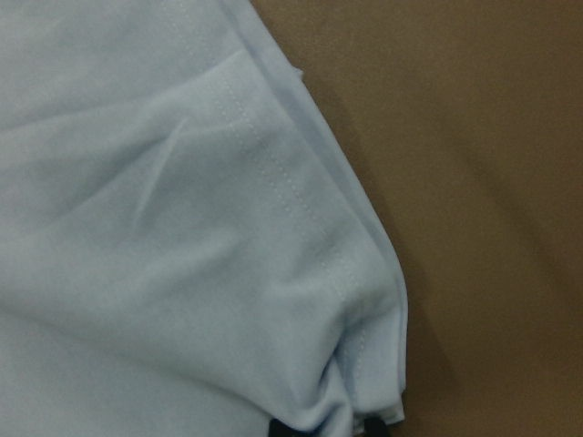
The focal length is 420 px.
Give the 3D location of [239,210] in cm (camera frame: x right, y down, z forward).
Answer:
(-2.0, -0.2, 15.7)

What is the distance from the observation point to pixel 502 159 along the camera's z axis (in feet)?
0.500

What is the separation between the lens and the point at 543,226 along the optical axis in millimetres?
149

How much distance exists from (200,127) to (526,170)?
0.395ft

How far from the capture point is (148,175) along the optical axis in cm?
16.1

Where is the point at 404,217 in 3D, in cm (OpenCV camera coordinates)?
(4.1, 0.0, 15.4)

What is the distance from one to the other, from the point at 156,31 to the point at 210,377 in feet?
0.443

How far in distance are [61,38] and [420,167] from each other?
0.497 ft

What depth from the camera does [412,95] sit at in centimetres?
15.7

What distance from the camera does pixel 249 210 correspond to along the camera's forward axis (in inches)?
6.16

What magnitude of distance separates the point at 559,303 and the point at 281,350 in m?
0.099

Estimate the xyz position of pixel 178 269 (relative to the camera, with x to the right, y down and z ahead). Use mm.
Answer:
(-42, 20, 157)

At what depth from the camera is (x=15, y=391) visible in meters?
0.159

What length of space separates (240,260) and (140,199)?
4.5cm

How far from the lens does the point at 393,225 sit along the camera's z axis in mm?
154

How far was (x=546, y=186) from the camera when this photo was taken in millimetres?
150

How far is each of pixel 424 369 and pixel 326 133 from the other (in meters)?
0.091

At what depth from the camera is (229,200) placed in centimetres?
15.7
